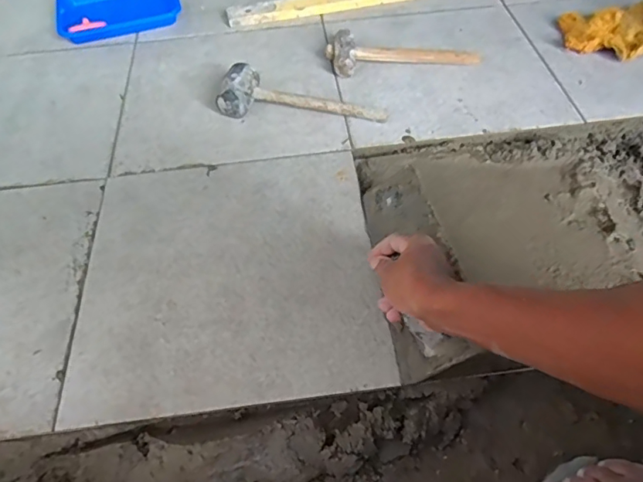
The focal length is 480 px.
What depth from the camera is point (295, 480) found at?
1.755 feet

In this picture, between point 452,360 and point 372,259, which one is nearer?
point 452,360

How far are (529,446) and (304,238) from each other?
382 millimetres

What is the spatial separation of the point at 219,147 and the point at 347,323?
1.295ft

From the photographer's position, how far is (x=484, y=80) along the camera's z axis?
2.902ft

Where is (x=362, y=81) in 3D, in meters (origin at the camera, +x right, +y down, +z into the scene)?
(0.078, -0.302, 0.911)

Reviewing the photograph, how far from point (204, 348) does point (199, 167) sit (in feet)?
1.062

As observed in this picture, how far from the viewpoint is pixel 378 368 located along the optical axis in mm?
566

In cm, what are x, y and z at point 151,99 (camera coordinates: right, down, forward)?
(-31.9, -26.7, 90.4)

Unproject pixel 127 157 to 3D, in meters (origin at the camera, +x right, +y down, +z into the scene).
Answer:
(-0.327, -0.140, 0.812)

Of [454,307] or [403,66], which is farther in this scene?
[403,66]

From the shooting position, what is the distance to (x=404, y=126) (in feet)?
2.720

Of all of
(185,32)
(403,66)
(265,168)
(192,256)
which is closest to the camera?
(192,256)

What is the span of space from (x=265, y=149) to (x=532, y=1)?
0.710m

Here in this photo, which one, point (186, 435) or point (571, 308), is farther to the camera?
point (186, 435)

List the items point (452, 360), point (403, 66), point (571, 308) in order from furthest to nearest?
point (403, 66) → point (452, 360) → point (571, 308)

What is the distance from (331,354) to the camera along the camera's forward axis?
0.578 meters

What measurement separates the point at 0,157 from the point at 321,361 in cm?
67.0

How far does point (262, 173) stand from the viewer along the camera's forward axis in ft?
2.536

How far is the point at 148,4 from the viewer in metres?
1.089

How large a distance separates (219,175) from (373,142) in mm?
261

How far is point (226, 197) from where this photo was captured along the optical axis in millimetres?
746

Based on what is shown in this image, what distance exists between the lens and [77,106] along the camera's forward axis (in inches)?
35.81
